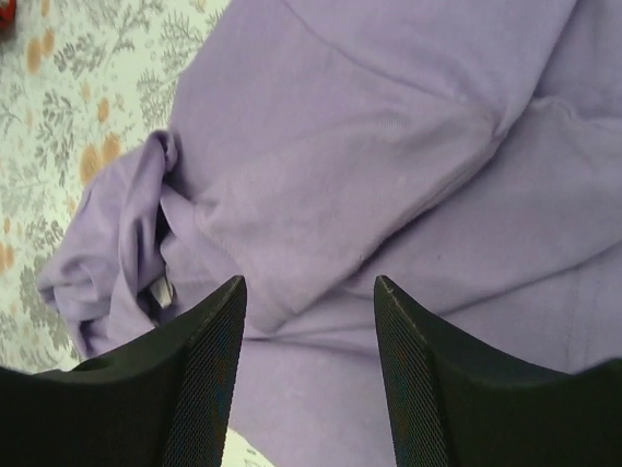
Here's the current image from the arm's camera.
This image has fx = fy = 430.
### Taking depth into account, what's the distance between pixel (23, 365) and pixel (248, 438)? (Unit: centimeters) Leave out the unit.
39.2

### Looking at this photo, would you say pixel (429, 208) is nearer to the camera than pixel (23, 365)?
Yes

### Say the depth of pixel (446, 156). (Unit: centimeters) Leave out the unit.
15.7

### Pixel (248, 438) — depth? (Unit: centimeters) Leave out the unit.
26.8

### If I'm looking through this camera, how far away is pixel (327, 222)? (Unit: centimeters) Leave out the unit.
18.8

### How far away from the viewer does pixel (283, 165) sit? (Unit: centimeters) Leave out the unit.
19.3

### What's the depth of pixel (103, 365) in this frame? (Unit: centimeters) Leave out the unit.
7.4

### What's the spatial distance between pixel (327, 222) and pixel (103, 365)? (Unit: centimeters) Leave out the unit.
12.5

